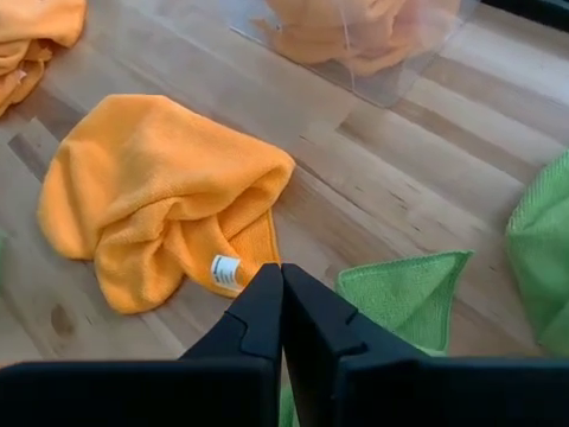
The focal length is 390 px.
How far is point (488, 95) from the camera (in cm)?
32.0
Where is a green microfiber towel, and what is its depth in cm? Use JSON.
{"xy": [563, 230], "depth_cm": 23.4}
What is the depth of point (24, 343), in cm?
33.9
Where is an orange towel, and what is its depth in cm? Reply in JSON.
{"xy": [162, 184], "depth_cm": 31.1}
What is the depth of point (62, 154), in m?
0.39
